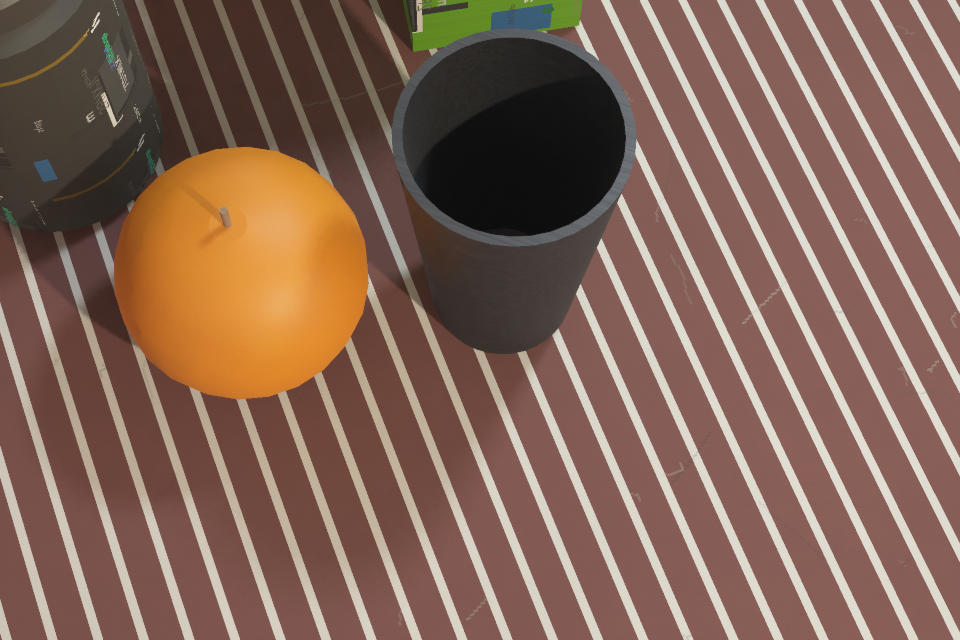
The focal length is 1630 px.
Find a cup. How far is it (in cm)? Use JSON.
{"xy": [511, 173], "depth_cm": 53.8}
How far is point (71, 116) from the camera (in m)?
0.503
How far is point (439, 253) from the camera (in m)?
0.479
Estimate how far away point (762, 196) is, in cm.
58.2
